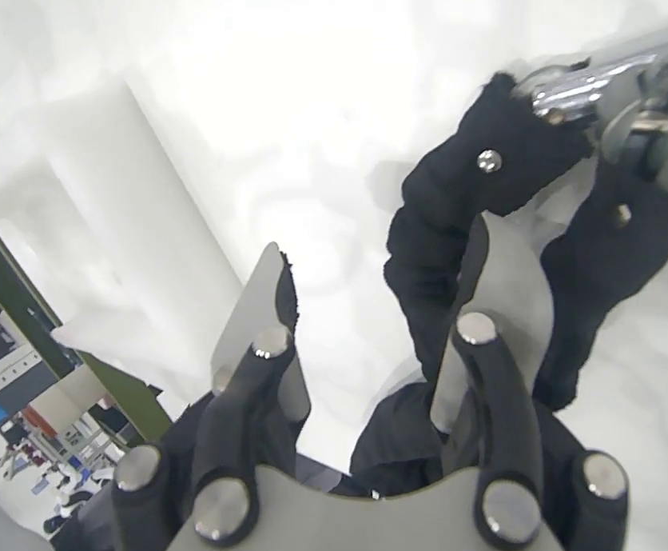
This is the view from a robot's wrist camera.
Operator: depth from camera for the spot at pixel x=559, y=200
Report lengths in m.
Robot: 0.112 m
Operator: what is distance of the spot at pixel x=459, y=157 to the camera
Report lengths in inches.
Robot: 4.0 in
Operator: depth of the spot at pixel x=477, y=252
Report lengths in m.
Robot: 0.093 m
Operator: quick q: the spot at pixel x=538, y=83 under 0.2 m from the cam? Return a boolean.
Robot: True
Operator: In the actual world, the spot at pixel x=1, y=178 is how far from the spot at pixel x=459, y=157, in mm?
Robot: 248 mm
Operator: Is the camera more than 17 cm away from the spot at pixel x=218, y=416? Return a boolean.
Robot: False
